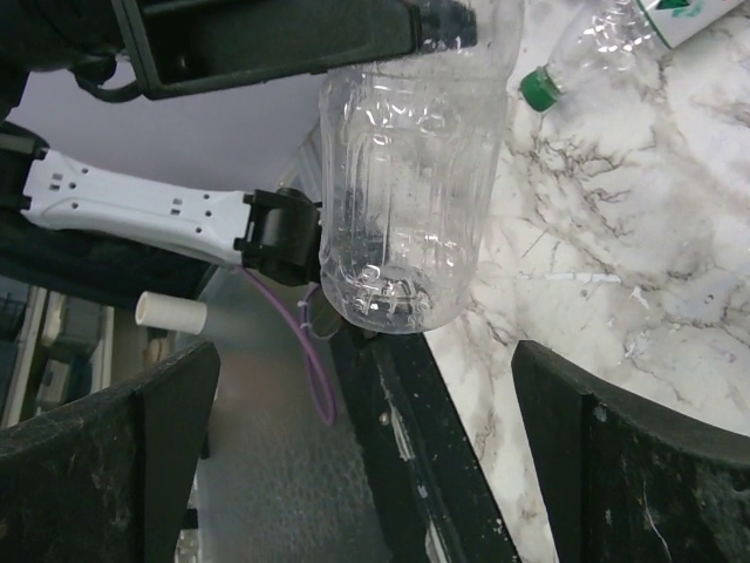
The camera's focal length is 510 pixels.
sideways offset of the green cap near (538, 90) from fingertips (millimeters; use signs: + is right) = 131
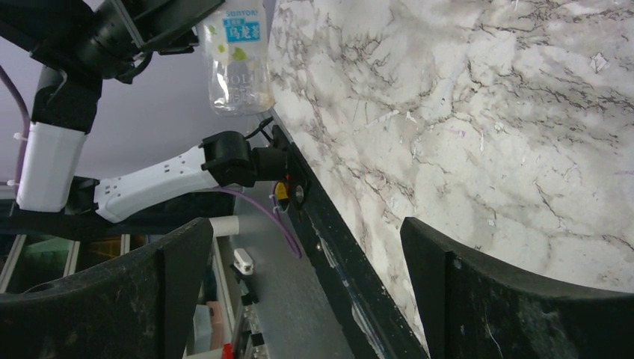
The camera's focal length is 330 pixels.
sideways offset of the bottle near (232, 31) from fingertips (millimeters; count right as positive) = -67
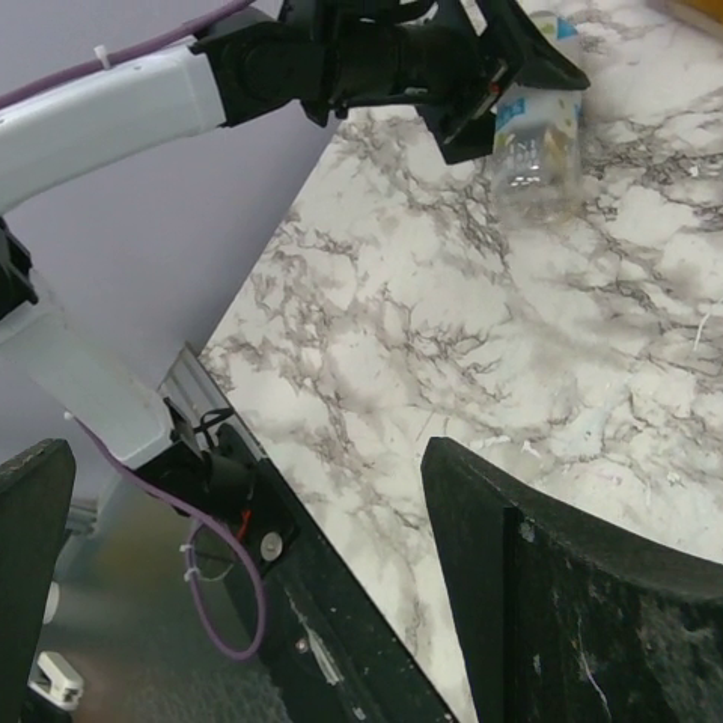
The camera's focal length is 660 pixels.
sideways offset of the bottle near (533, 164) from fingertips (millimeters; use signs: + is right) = 211
